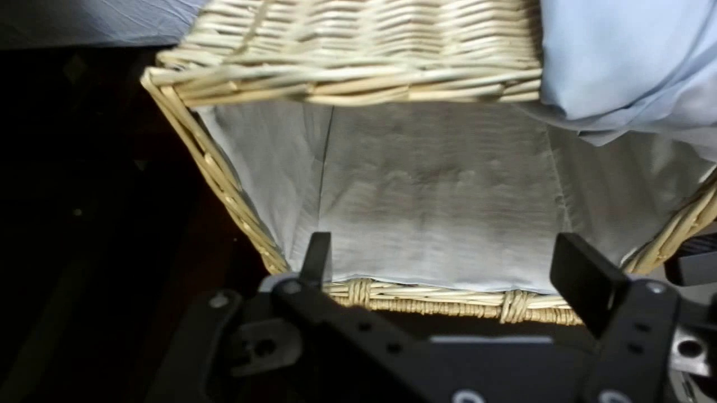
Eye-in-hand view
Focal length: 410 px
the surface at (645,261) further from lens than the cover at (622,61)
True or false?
True.
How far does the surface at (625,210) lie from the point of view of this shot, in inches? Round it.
Approx. 15 inches.
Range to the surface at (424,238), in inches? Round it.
Approx. 19 inches.
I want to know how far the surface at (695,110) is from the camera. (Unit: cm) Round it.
Approx. 20 centimetres.
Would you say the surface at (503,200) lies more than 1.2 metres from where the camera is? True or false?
False.
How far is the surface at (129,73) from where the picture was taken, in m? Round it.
Approx. 0.80 metres.
